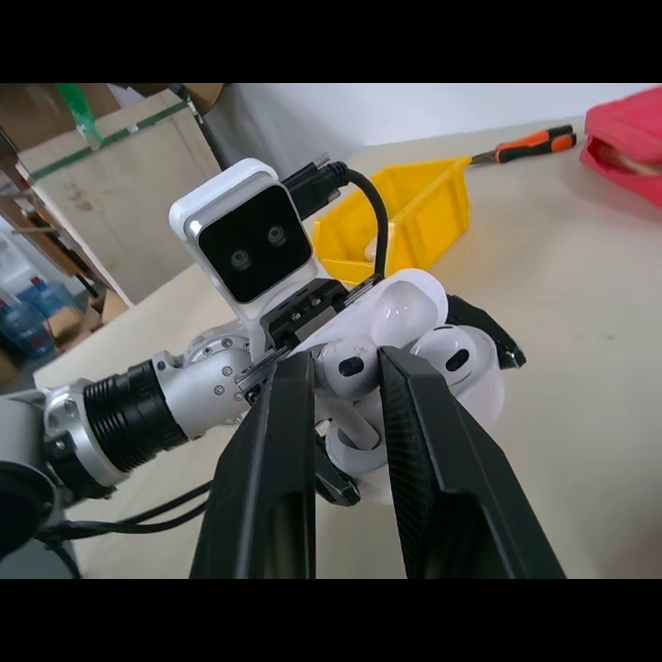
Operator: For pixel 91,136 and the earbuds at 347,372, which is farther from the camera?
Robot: Pixel 91,136
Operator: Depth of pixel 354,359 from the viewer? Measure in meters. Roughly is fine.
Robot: 0.10 meters
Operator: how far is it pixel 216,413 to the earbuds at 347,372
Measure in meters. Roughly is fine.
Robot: 0.16 meters
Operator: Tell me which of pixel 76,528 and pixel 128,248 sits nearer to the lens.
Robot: Pixel 76,528
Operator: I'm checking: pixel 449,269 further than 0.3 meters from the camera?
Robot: Yep
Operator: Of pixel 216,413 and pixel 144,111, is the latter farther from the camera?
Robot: Yep
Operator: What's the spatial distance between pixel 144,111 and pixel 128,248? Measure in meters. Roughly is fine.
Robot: 0.32 meters
